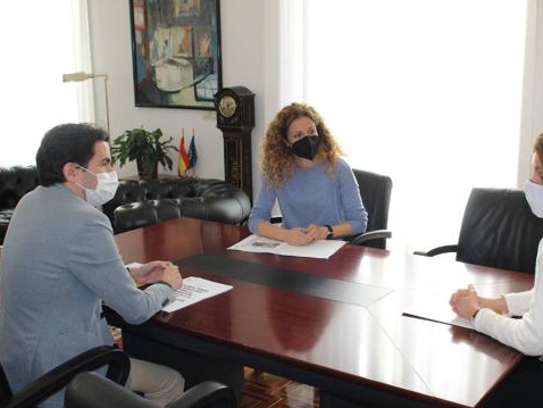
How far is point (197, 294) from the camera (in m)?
2.077
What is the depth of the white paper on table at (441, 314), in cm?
188.7
